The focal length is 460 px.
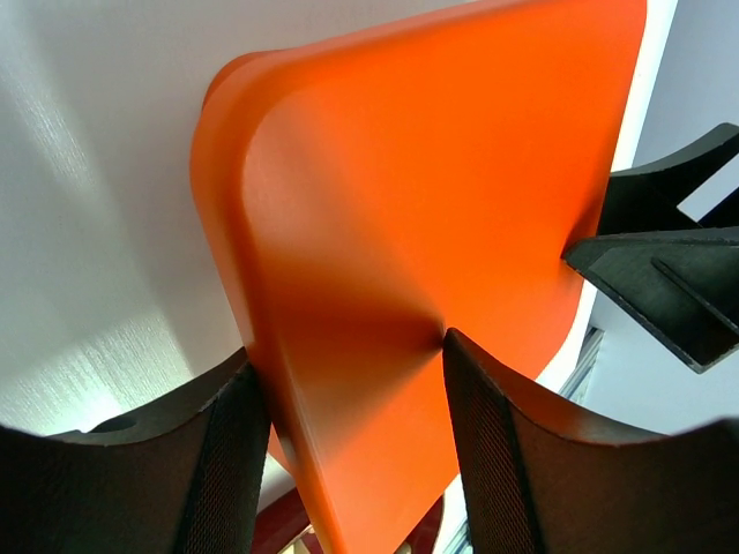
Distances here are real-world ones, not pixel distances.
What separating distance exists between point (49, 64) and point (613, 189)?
27.2 cm

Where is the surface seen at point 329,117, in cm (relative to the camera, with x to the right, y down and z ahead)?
(-0.8, -3.0, 8.3)

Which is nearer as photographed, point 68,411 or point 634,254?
point 68,411

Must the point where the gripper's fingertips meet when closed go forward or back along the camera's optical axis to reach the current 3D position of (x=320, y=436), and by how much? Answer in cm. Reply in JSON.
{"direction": "back", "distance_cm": 3.3}

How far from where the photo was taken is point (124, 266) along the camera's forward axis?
13.0cm

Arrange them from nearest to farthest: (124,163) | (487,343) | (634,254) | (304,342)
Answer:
1. (304,342)
2. (124,163)
3. (487,343)
4. (634,254)

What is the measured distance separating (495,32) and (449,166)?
34 millimetres

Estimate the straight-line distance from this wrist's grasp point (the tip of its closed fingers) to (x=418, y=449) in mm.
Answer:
47

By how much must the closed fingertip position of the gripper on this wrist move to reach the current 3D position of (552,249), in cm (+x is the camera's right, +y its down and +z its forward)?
(7.7, -3.0, 3.5)

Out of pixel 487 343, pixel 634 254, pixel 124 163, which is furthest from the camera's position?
pixel 634 254

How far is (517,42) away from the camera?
11.7cm

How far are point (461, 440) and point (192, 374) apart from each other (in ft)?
0.328

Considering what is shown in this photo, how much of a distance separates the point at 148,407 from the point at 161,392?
0.273ft

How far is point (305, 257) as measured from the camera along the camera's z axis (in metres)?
0.091

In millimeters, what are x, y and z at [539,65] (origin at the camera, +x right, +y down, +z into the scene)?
(48, -61, 128)

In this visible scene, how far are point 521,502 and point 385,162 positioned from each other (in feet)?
0.227

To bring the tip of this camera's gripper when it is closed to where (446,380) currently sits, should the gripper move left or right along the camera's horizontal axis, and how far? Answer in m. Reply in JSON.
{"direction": "right", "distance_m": 0.026}

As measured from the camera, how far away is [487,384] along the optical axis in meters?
0.094

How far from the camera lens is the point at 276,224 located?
8.4 centimetres

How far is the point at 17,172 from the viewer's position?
0.104 metres

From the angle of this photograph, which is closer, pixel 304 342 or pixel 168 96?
pixel 304 342

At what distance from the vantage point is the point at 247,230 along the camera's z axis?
0.264ft

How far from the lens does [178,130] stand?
0.418ft

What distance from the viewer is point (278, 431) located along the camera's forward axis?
0.115m

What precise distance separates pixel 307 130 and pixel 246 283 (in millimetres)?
30

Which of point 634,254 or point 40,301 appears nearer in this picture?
point 40,301

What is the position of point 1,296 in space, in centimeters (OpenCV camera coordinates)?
(-9.1, 0.4, 11.0)
